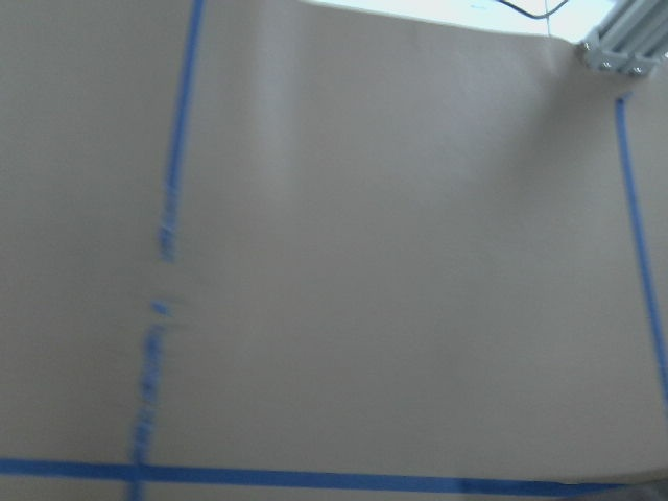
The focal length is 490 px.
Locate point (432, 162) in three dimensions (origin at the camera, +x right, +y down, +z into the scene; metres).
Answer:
(0.085, -0.079, 0.420)

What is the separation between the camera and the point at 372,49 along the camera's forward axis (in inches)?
17.57

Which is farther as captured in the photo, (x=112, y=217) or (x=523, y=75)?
(x=523, y=75)

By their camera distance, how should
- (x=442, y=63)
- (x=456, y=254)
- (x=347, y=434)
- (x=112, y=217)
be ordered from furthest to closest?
1. (x=442, y=63)
2. (x=456, y=254)
3. (x=112, y=217)
4. (x=347, y=434)

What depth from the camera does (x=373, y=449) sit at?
34.2 centimetres

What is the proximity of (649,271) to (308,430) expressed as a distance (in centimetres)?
31.8

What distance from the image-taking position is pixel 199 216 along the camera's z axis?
37.7cm

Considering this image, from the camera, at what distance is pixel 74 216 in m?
0.36

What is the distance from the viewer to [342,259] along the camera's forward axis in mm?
383

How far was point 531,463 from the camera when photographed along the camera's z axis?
0.35 m

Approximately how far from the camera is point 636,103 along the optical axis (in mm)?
469

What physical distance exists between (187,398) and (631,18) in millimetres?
474

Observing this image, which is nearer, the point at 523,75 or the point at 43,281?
the point at 43,281

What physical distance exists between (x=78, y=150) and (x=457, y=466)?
372 millimetres

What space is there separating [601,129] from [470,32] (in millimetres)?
155

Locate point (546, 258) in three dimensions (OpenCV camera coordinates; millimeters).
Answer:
(177, 4, 406)

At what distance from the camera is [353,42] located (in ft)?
1.46

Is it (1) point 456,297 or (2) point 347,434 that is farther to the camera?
(1) point 456,297

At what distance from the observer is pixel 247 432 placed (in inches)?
13.21

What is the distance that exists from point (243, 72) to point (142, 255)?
7.11 inches

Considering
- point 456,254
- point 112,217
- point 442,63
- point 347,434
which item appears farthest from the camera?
point 442,63

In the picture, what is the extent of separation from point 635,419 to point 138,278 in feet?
1.29

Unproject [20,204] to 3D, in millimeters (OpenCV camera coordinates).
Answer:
(-235, -37, 362)
